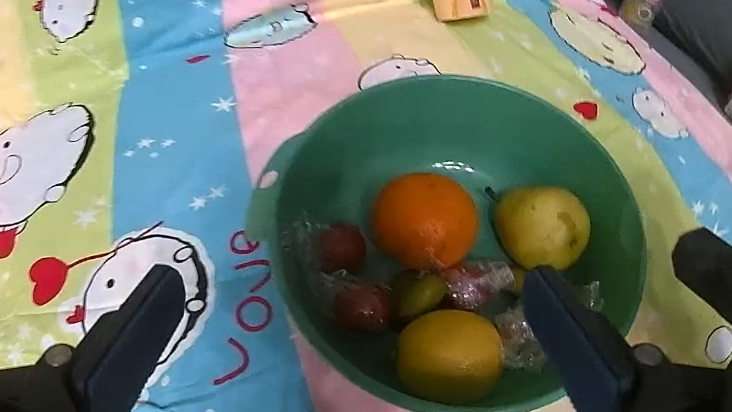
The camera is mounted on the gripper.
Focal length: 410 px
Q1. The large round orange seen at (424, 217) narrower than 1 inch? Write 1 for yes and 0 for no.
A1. 0

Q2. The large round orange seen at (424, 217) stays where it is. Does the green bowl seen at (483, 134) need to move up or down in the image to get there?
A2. Down.

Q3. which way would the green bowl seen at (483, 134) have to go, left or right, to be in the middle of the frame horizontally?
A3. Left.

